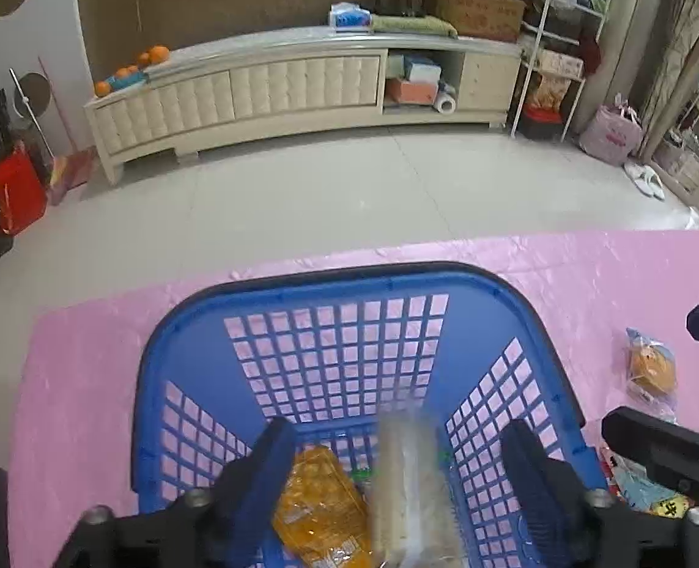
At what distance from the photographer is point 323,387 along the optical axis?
219 mm

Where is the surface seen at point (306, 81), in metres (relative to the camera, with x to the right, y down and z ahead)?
(-0.175, -0.738, 1.216)

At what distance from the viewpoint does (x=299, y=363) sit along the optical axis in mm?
201

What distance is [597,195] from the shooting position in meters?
1.24

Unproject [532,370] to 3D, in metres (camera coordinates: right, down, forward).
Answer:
(0.081, 0.038, 0.149)

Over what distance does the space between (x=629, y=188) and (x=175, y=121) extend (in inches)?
75.34

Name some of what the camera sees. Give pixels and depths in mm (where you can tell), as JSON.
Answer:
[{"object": "cracker pack", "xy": [421, 518]}, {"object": "long cream cabinet", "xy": [292, 92], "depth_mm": 1239}, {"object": "blue basket", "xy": [353, 293], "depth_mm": 172}]

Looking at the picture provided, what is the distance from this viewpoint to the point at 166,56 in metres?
1.07

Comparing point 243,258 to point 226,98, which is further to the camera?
point 226,98

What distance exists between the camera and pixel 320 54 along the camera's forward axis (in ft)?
3.76

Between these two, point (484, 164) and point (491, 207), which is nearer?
point (491, 207)

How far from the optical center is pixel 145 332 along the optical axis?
304 millimetres

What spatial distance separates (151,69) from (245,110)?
40.9cm

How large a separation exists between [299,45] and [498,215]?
2.931 feet

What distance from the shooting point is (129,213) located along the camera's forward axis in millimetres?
1148

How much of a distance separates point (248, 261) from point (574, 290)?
0.81 meters

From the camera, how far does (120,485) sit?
0.21 meters

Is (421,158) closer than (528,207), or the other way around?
(528,207)
